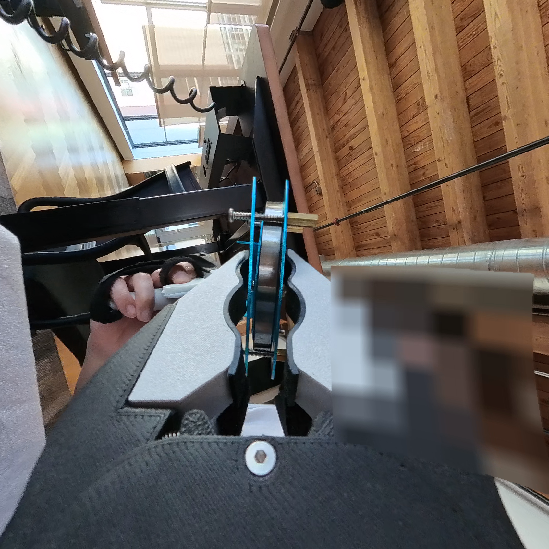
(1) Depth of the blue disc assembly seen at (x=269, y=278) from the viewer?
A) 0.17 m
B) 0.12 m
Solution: B
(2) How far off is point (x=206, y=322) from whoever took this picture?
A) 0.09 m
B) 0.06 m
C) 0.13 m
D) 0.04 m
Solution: A
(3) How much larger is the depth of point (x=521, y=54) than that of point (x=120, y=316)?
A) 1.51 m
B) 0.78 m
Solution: A
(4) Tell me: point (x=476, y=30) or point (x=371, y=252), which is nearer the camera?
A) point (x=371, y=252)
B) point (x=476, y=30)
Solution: B
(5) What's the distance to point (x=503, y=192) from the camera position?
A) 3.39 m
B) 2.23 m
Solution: B
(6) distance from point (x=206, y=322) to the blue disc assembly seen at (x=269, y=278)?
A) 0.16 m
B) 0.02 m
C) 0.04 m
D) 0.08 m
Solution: C
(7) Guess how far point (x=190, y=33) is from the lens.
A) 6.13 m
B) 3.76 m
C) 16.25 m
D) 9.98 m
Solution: B
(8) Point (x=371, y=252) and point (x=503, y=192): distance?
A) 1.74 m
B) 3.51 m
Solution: A
